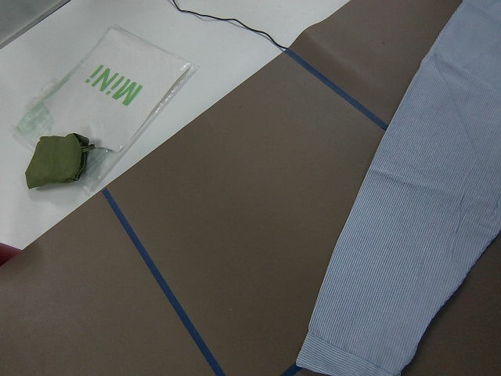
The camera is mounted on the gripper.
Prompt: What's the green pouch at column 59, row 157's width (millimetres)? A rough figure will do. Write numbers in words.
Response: One hundred twenty-two millimetres

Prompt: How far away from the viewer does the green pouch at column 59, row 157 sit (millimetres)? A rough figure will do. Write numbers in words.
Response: Seven hundred twenty-nine millimetres

